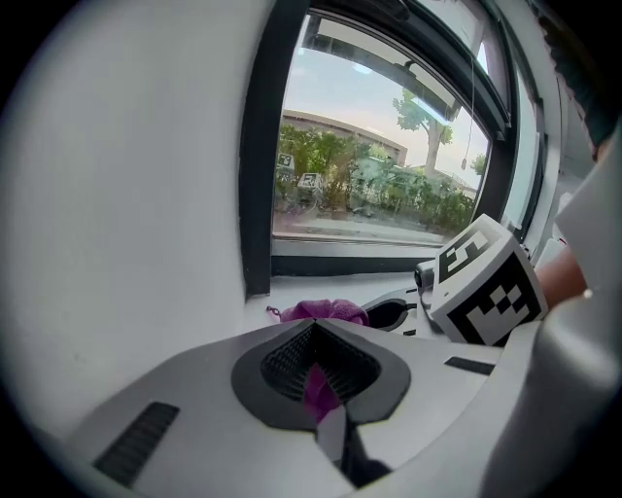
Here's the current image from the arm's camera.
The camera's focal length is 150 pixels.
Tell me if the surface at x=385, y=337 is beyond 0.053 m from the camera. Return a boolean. true
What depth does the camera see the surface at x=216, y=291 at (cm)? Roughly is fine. Roughly 12 cm from the viewpoint.
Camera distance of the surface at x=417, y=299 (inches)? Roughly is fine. Its depth is about 5 in.
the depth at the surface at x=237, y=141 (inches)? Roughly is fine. The camera is 5 in from the surface at x=237, y=141.
